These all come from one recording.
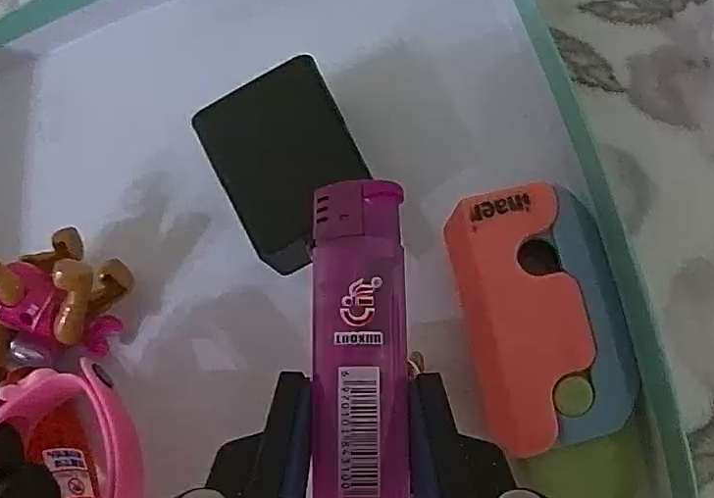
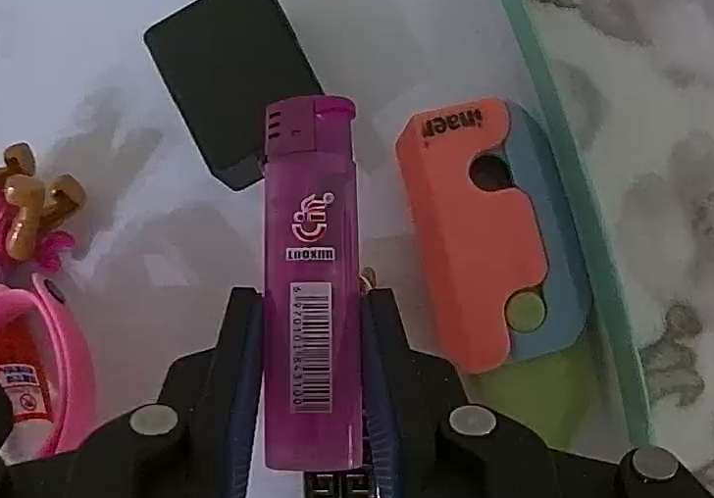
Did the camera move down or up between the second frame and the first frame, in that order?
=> up
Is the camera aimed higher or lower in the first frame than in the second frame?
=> higher
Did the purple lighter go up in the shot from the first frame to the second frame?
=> yes
